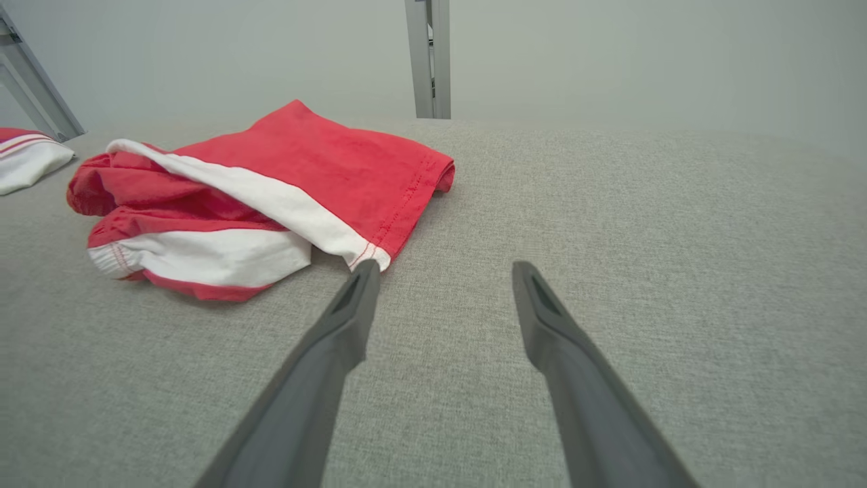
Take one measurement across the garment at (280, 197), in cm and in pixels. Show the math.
True size ≈ 23.2 cm
Edges: (88, 238), (452, 161)
Apparent size = √((452 - 88)² + (238 - 161)²) = 372 px
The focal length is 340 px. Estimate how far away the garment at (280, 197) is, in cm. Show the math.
Distance = focal length · true size / apparent size = 340 · 23.2 / 372 = 21.2 cm
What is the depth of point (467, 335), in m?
0.174
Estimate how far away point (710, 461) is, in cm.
12.8
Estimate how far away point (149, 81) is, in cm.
76.4
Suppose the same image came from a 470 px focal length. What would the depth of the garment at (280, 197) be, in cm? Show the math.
Distance = focal length · true size / apparent size = 470 · 23.2 / 372 = 29.3 cm
